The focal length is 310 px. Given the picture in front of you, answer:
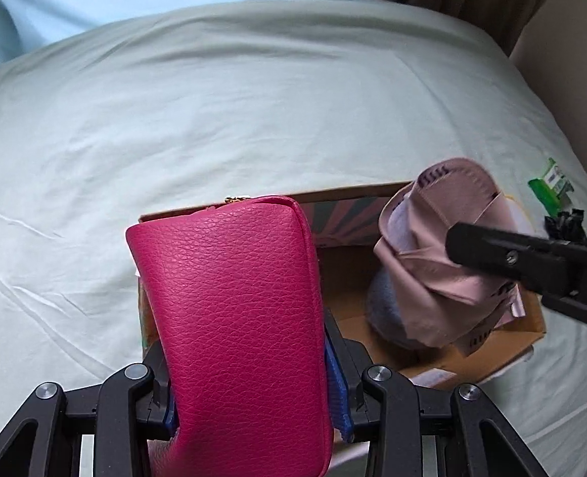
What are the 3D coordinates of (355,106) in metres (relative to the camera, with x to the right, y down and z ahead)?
(0.084, -0.172, 0.378)

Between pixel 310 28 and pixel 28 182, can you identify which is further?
pixel 310 28

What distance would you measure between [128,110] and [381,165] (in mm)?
320

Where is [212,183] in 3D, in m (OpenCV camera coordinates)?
(-0.080, -0.055, 0.298)

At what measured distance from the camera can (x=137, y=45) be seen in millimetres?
381

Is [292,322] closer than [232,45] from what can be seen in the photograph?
Yes

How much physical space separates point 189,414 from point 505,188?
45.4 cm

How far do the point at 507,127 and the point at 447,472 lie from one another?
1.847 ft

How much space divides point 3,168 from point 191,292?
418 millimetres

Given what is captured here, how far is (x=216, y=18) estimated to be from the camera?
40.8 centimetres

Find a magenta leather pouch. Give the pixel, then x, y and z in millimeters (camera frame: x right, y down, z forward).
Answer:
(239,336), at (-15, 28, 84)

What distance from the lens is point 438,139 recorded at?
1.238 ft

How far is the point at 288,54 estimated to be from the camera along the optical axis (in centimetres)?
41.0

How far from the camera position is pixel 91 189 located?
0.910 feet

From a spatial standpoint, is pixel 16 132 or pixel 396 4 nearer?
pixel 16 132

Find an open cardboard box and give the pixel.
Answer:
(482,361)

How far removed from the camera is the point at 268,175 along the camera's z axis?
311mm

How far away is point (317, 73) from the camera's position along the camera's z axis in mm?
401

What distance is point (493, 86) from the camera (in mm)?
479
